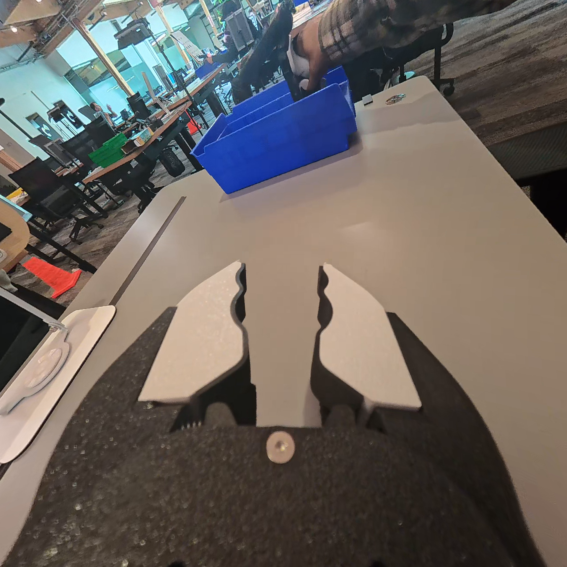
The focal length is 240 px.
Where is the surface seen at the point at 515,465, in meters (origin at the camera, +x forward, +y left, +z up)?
(0.128, -0.125, -0.098)

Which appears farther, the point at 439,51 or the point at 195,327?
the point at 439,51

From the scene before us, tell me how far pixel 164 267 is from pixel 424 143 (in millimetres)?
463

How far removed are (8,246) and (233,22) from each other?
4.012m

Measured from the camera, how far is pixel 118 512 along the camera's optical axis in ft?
0.133

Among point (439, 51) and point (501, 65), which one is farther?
point (501, 65)

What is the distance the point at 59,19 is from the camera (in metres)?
4.835

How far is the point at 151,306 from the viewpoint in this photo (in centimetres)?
37.3

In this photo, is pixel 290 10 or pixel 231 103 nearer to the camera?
pixel 290 10

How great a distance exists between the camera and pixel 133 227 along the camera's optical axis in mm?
651

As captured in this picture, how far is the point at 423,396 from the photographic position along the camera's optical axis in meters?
0.064

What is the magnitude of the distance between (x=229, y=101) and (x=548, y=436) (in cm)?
535.7

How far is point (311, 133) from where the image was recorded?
1.309 feet

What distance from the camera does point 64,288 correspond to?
2622mm

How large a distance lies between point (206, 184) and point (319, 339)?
0.646m

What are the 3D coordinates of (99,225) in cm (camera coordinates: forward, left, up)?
(365.7, 283.5, 89.7)

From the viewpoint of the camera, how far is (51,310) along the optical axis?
1034 millimetres

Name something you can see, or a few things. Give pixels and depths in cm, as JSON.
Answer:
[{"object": "small round sticker", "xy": [395, 99], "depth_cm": 46.6}, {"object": "grey table", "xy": [398, 215], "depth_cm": 27.6}]
